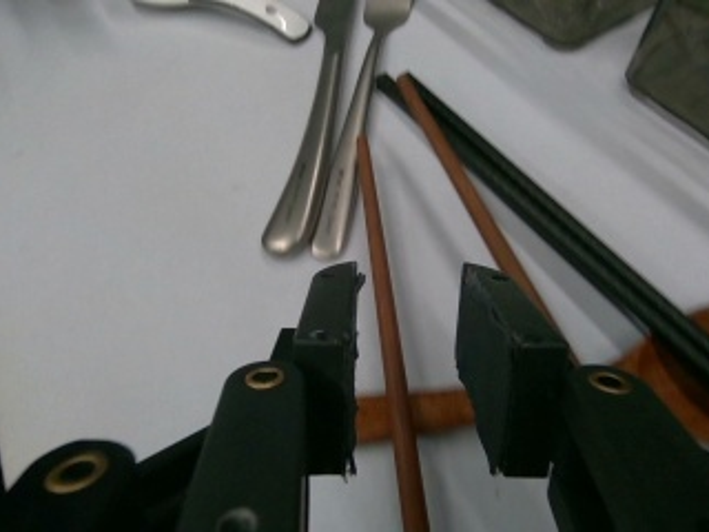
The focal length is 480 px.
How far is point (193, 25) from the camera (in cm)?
25.7
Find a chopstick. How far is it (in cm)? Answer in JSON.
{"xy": [583, 251], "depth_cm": 15.3}
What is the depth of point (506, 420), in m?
0.073
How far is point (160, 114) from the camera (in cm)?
22.3
